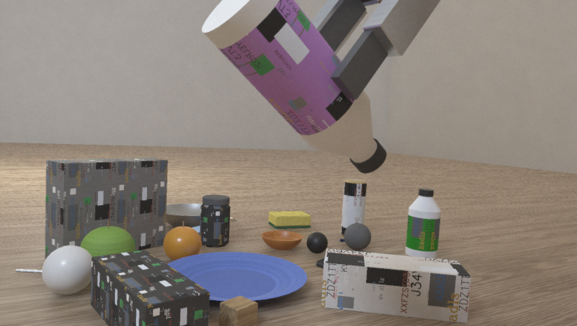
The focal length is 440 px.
**Estimate how far from the lens the bottle at [296, 75] is. Measure in millimeters.**
310 millimeters

**In this picture, how far from the camera is the bowl at [282, 236] (millimeters)?**
954 millimeters

**The ball at [67, 269] is how far from the camera (millimeters)?**
592 millimeters

**For this image, determine the depth of the sponge at [289, 219]. Measure in millimeters.**
1092 millimeters

**In this picture, how far from the camera is the spot at pixel [258, 171] (millimeters)?**
2409 millimeters

